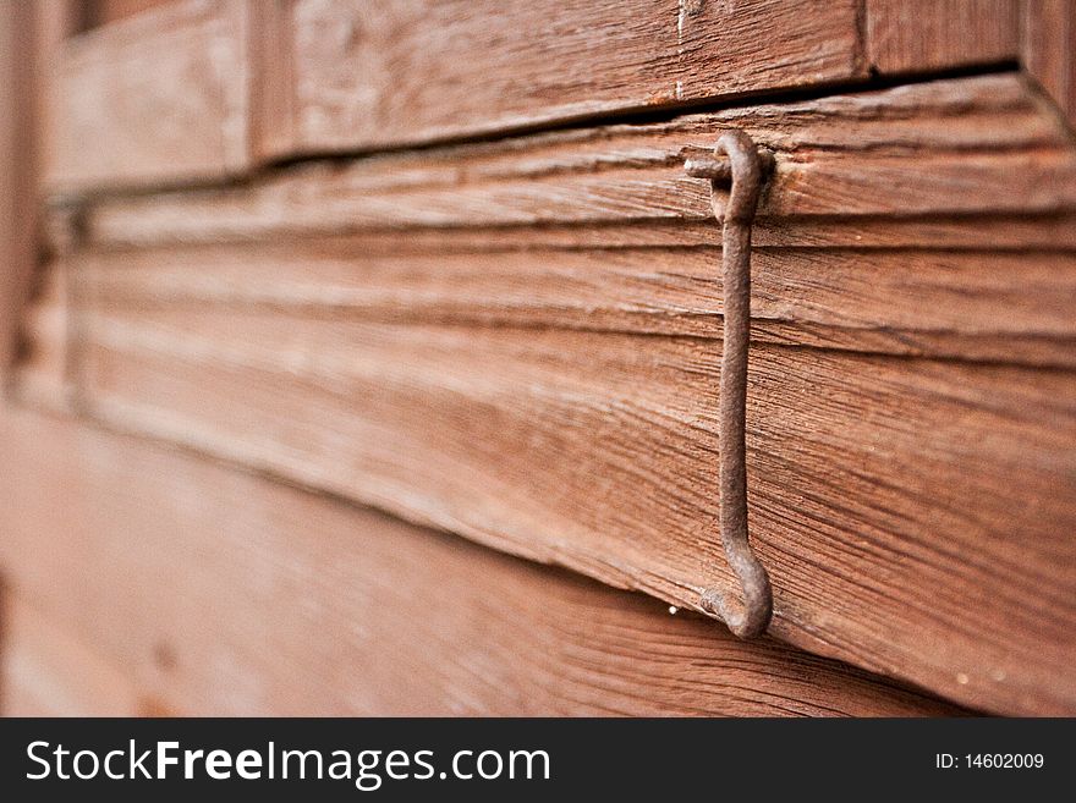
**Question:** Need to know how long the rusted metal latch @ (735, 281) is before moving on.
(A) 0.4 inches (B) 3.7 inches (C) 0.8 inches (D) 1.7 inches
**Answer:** B

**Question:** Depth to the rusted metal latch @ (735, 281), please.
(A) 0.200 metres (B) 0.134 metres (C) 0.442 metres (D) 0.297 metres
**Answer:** D

